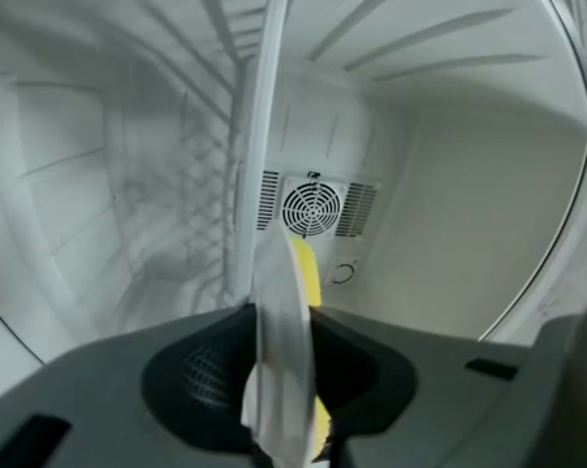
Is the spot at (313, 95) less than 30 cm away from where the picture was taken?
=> Yes.
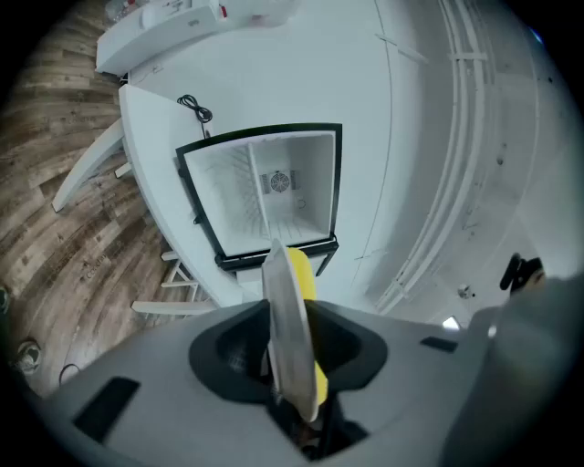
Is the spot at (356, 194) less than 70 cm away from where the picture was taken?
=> No.
